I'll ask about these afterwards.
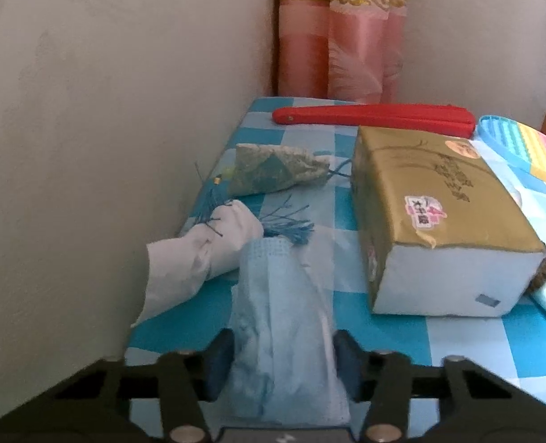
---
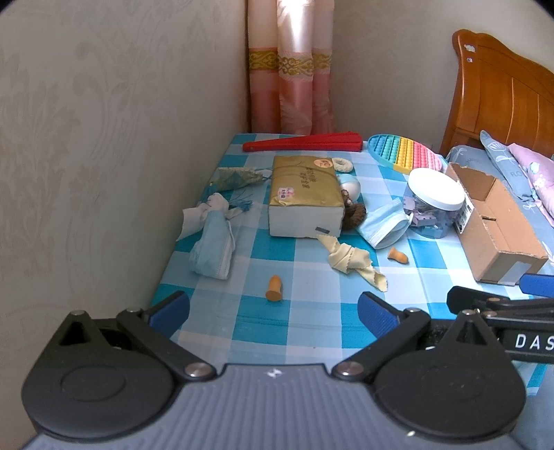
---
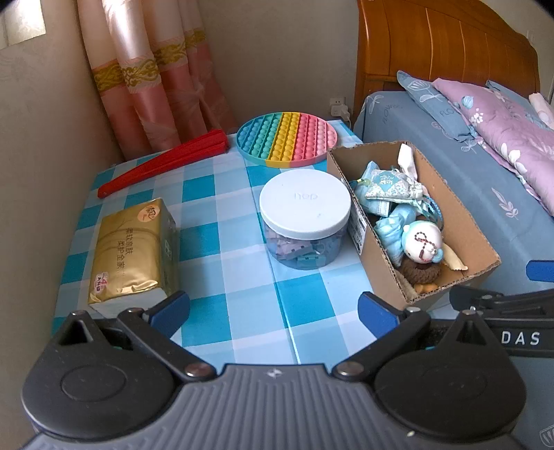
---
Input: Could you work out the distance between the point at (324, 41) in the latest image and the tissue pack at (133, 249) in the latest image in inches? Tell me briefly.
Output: About 46 in.
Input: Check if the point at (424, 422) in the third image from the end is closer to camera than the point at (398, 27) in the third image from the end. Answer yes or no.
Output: yes
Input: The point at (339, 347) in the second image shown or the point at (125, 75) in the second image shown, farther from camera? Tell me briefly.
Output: The more distant is the point at (339, 347) in the second image shown.
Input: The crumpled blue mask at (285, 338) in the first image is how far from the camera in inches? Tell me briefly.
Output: Depth: 5 in.
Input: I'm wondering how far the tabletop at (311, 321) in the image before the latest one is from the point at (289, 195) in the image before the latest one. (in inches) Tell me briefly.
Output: Estimated: 6 in.
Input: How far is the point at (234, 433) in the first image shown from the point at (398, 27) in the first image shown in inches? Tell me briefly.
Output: Roughly 26 in.
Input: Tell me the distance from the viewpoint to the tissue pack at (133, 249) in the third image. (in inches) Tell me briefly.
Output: Estimated at 10 in.
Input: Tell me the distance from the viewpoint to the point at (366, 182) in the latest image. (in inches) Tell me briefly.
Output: Roughly 13 in.
